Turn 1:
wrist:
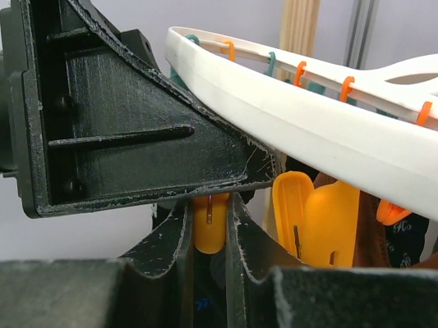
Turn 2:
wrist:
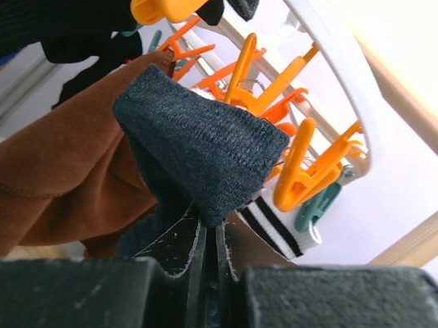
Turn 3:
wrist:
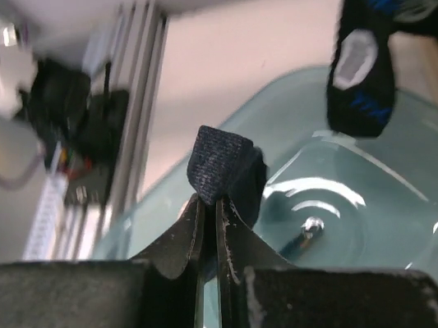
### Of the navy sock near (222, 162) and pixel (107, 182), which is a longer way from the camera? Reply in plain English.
I'd go with pixel (107, 182).

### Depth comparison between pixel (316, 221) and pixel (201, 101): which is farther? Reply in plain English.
The more distant is pixel (201, 101).

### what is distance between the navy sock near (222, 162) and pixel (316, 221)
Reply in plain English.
Around 10 inches, point to point.

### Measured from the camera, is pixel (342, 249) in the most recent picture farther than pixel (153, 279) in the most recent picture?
yes

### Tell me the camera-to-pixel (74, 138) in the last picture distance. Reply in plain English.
16 inches.

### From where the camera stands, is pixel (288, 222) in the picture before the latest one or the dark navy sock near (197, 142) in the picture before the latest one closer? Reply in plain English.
That's the dark navy sock near (197, 142) in the picture before the latest one.

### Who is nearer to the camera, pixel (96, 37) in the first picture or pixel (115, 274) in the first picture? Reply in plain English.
Closer: pixel (115, 274) in the first picture

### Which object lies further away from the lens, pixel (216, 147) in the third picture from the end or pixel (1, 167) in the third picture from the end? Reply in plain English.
Farther: pixel (1, 167) in the third picture from the end

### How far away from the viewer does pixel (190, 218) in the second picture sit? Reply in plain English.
Looks like 4 inches.

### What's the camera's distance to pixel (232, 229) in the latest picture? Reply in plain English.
It's roughly 4 inches from the lens.

